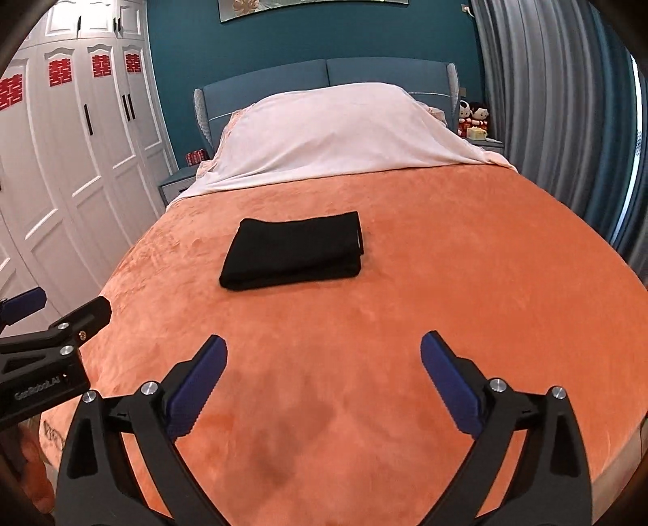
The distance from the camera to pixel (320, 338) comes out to 16in.
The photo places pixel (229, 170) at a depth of 45in.
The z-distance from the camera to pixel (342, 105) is 38in.
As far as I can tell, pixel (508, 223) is 23in from the camera.
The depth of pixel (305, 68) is 55in.
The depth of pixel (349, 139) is 38in.
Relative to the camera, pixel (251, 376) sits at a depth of 14in.
